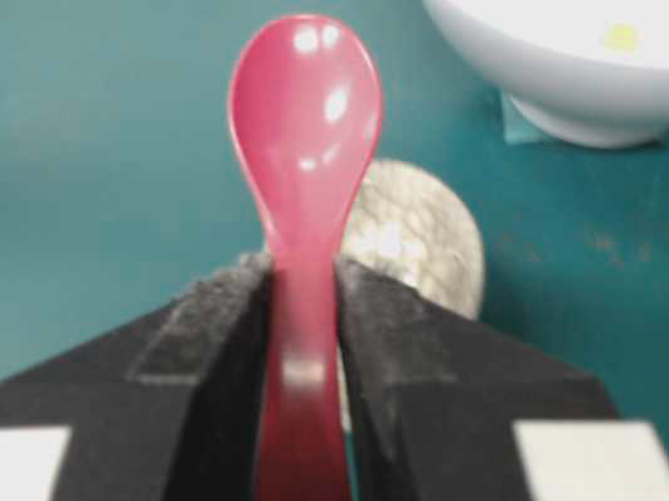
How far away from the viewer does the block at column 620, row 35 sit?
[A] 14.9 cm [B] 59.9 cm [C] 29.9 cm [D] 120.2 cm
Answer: [C] 29.9 cm
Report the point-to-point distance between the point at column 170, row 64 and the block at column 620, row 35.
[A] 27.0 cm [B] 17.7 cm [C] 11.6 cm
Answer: [B] 17.7 cm
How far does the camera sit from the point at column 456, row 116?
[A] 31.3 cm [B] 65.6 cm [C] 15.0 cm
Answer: [A] 31.3 cm
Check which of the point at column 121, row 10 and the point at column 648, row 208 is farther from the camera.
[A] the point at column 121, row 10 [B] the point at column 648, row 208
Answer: [A] the point at column 121, row 10
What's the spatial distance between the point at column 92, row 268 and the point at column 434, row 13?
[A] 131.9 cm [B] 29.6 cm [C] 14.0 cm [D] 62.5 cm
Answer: [C] 14.0 cm
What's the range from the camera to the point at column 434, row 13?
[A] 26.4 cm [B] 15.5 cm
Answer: [A] 26.4 cm
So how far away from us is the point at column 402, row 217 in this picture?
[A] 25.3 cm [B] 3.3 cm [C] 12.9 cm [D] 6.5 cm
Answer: [A] 25.3 cm
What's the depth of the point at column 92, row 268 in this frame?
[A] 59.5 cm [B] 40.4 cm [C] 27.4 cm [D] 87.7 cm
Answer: [C] 27.4 cm
